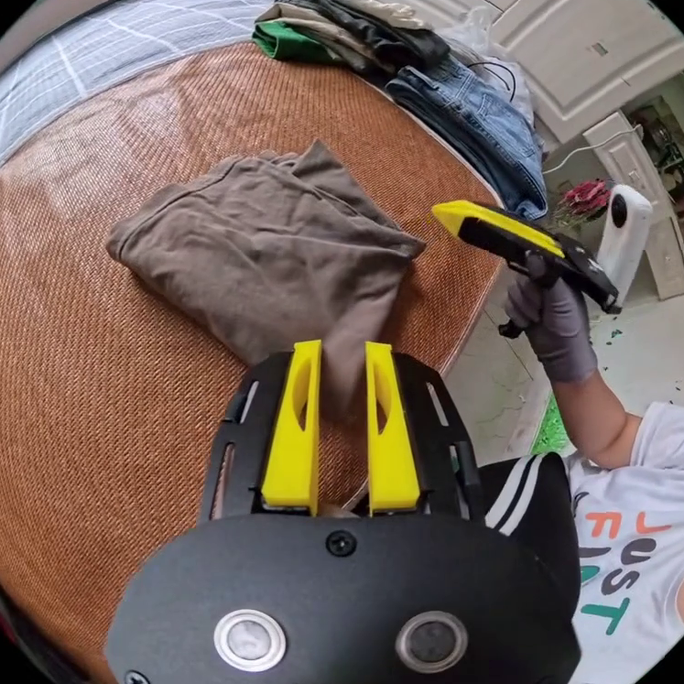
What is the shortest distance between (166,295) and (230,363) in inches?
10.30

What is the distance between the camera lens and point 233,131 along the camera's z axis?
0.773m

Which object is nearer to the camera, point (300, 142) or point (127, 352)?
point (127, 352)

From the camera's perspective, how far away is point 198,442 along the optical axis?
1.856ft

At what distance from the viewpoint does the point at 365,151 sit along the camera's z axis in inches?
38.16

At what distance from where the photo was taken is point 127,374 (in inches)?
20.90

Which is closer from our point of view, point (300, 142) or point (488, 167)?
point (300, 142)

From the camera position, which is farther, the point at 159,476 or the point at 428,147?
the point at 428,147

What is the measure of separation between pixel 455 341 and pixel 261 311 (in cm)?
73.2

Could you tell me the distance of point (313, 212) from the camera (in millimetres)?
815

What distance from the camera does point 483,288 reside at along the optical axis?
42.91 inches

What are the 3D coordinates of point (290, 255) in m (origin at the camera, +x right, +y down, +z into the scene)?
(-0.154, -0.258, 0.742)

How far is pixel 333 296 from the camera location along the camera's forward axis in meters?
0.776

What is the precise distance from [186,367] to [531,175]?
2.047 metres

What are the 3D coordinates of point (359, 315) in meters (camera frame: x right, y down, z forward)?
(0.053, -0.080, 0.778)

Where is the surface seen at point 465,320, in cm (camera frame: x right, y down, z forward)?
(51.8, -8.9, 100.7)

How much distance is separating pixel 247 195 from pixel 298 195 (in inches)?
6.82

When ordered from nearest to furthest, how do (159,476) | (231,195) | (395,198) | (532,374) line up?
(159,476) < (231,195) < (395,198) < (532,374)

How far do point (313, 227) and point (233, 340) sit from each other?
44.7 centimetres

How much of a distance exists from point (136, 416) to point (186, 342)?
23.7 cm

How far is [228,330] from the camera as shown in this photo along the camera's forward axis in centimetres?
63.9

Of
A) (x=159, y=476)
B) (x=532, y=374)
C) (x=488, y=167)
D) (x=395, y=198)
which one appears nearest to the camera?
(x=159, y=476)

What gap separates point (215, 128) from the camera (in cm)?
74.5
